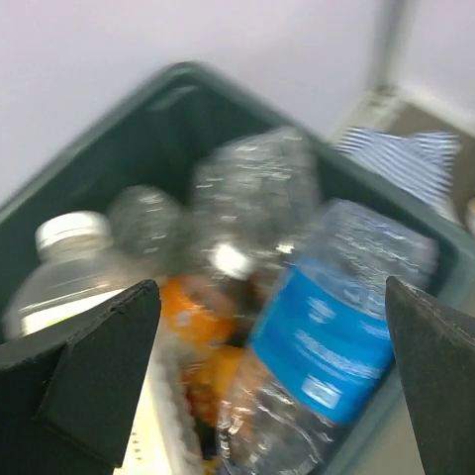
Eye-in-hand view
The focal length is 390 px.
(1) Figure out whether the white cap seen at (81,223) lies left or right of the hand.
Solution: Relative to the gripper, the white cap seen at (81,223) is on the left.
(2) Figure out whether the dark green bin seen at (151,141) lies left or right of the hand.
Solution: Relative to the gripper, the dark green bin seen at (151,141) is on the left.
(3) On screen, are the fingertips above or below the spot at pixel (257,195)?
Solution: In the picture, the fingertips are below the spot at pixel (257,195).
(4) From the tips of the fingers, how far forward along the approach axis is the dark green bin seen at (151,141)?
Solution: Along the gripper's pointing direction, the dark green bin seen at (151,141) lies ahead of the fingertips by 0.192 meters.
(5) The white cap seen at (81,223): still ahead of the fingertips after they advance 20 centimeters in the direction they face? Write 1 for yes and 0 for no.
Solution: 0
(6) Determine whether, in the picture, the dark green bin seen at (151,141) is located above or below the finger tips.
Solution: In the picture, the dark green bin seen at (151,141) is above the finger tips.
